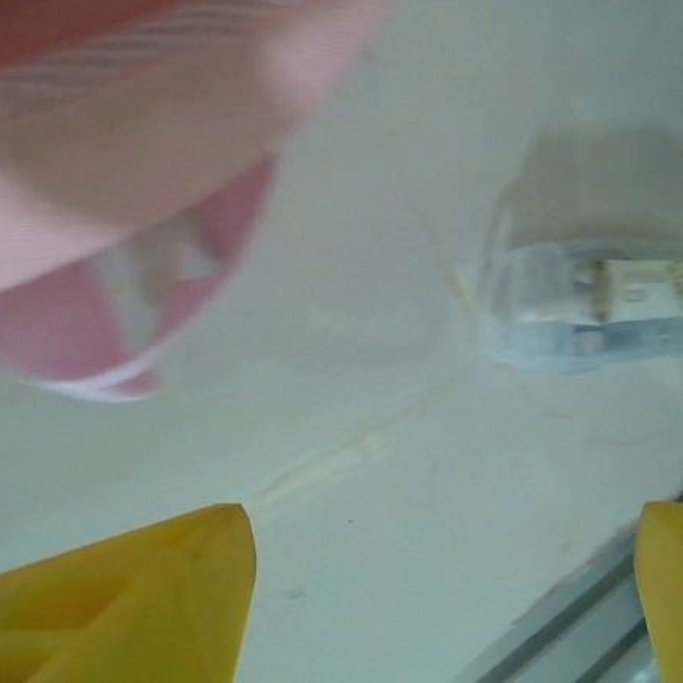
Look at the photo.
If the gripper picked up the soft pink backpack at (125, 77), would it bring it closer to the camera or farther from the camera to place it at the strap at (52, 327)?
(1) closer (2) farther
2
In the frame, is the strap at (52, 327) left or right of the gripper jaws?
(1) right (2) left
2
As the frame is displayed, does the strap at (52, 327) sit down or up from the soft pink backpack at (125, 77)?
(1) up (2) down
2
